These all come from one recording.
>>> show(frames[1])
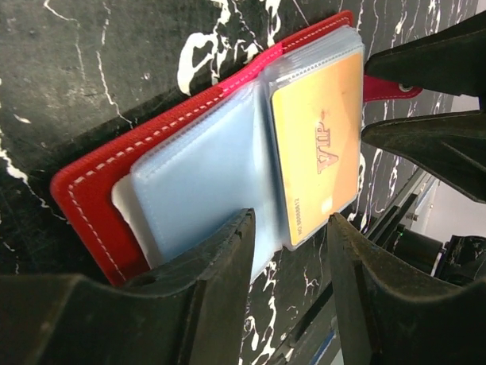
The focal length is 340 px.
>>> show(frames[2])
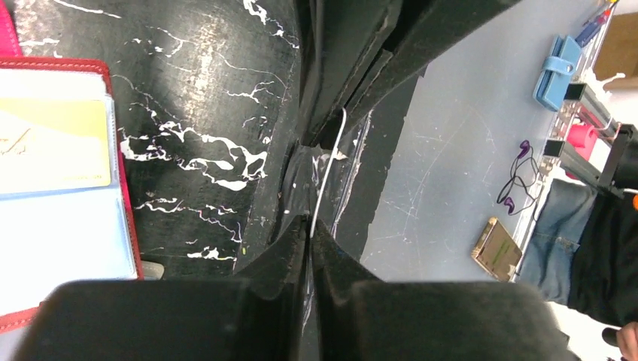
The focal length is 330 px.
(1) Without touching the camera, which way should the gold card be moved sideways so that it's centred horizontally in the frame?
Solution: right
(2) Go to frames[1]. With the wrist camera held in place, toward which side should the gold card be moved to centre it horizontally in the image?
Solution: left
